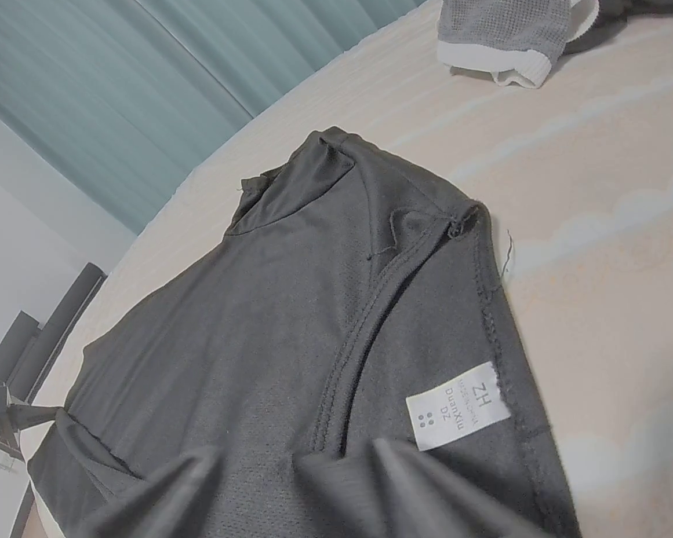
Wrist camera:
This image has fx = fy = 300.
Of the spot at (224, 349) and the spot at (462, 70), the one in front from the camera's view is the spot at (224, 349).
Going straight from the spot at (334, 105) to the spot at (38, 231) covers 248.0 centimeters.
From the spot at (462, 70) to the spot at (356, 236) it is 22.8 centimeters.
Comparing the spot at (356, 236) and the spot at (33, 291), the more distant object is the spot at (33, 291).
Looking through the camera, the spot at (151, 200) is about 197.4 centimeters away.
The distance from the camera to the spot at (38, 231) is 157.7 centimeters.
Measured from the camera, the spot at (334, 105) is 44.2 centimeters away.
